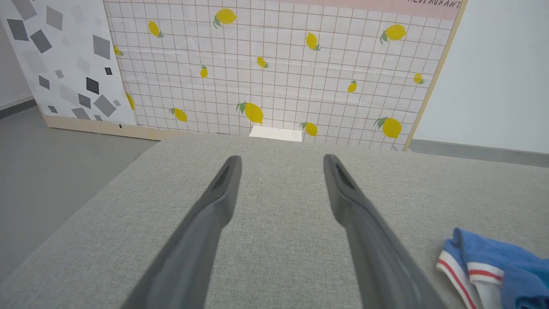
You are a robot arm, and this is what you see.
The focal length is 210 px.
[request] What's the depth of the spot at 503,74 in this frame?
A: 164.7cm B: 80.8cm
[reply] B: 80.8cm
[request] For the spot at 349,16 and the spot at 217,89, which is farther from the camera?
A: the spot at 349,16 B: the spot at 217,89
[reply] B: the spot at 217,89
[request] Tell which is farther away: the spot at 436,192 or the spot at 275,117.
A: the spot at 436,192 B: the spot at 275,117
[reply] B: the spot at 275,117
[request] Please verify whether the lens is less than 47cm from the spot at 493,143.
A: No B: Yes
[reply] A: No
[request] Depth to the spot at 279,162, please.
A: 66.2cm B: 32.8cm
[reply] B: 32.8cm
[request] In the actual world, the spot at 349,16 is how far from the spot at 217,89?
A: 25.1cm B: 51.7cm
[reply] B: 51.7cm
